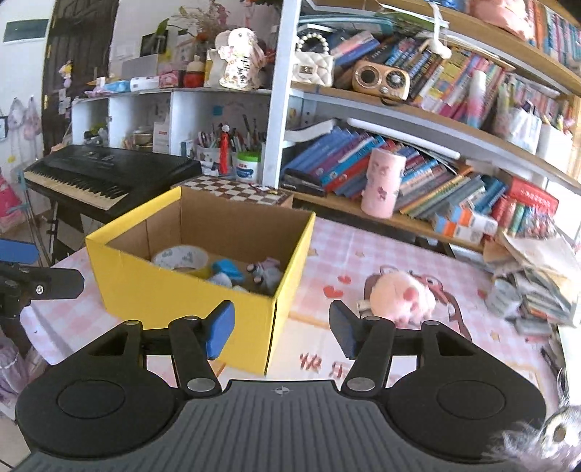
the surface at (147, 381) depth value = 5 cm
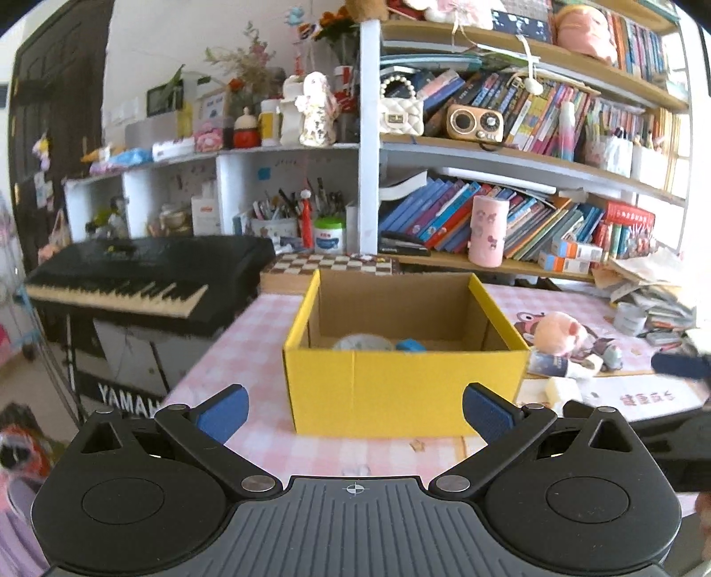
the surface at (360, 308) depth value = 49 cm
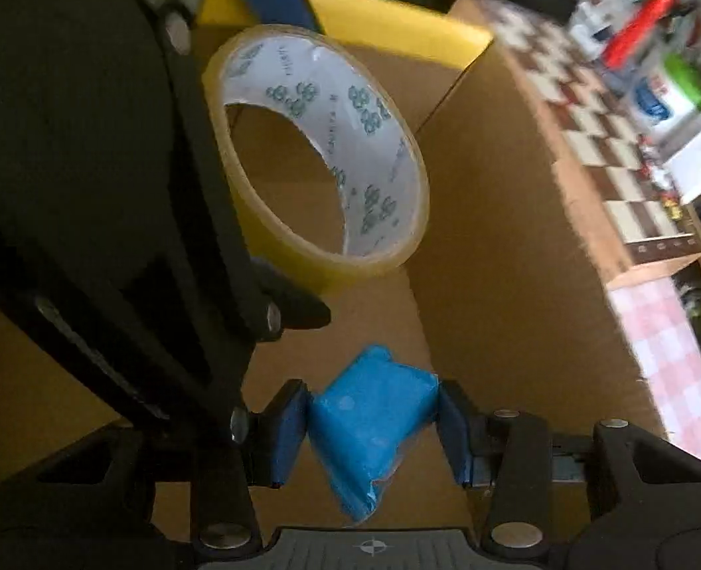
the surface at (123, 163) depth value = 6 cm
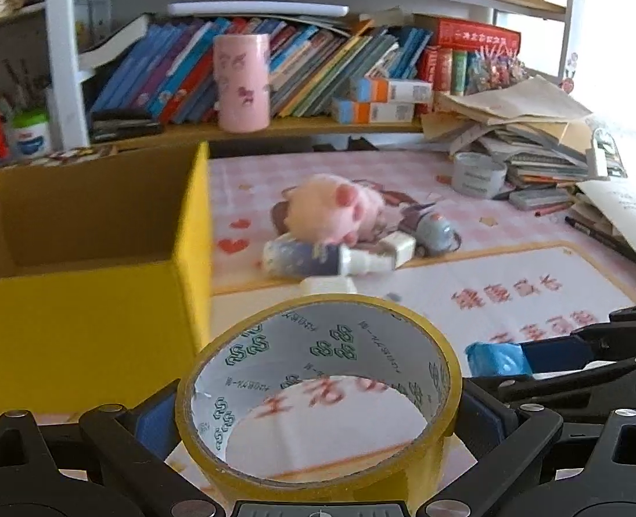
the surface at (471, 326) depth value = 35 cm
